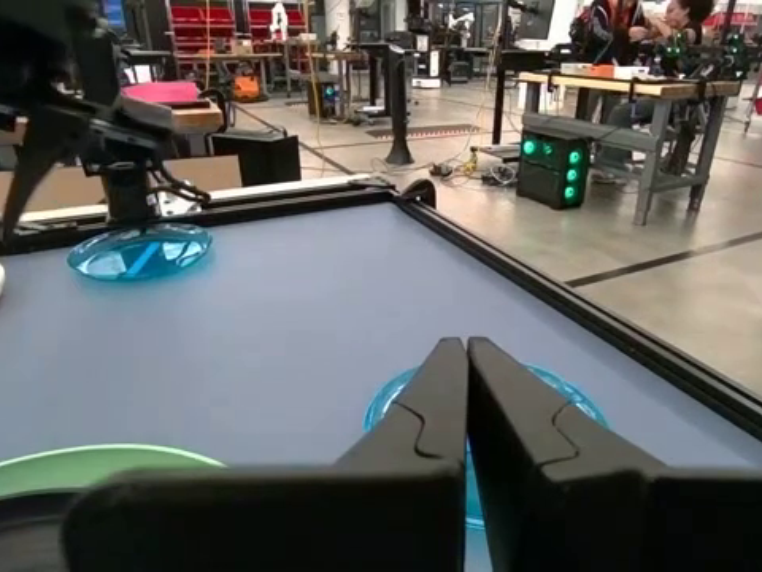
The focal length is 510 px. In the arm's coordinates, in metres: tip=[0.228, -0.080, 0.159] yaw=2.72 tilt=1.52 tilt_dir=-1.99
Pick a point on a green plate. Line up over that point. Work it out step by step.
Green plate: pixel (61, 469)
Spot straight below the gripper: below the picture
Gap right in the picture ≈ -0.205 m
Gap up in the picture ≈ 0.123 m
Picture right, in the arm's axes = (cos(yaw), sin(yaw)) = (cos(2.72), sin(2.72)) = (-0.912, 0.409)
Picture up, in the arm's axes = (-sin(yaw), cos(yaw)) = (-0.409, -0.912)
Move = gap right × picture right + gap up × picture up = -0.205 × (-0.912, 0.409) + 0.123 × (-0.409, -0.912) = (0.137, -0.196) m
Goal = tip + move = (0.228, -0.080) + (0.137, -0.196) = (0.365, -0.276) m
Length of the move = √(0.137² + (-0.196)²) = 0.239 m
Lined up already (within 0.02 m)? 0.239 ≥ 0.02, so no
